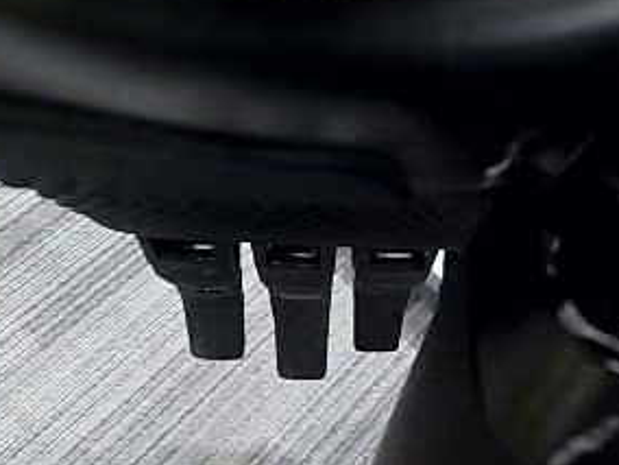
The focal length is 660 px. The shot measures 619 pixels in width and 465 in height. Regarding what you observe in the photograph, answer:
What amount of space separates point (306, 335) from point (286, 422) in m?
0.462

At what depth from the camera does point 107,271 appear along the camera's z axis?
0.639 metres

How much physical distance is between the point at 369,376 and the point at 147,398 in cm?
20.7

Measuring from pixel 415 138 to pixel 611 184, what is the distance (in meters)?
0.020

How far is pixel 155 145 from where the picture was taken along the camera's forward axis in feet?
0.218

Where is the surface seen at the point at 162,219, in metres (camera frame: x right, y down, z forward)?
(-0.017, -0.001, 0.082)

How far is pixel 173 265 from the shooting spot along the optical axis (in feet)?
0.385

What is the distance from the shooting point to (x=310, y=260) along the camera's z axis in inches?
4.80

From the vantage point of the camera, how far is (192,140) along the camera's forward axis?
0.065m

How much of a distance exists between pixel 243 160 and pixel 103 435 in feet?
1.869

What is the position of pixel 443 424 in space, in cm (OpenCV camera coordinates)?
(1.6, 2.2, 7.4)

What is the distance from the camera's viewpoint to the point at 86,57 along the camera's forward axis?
60 millimetres

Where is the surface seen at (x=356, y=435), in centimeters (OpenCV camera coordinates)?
(4.3, 19.2, 60.9)

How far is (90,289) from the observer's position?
2.066 feet

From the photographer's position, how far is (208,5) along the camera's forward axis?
57 millimetres

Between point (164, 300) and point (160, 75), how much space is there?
594 millimetres

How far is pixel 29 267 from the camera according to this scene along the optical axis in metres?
0.629
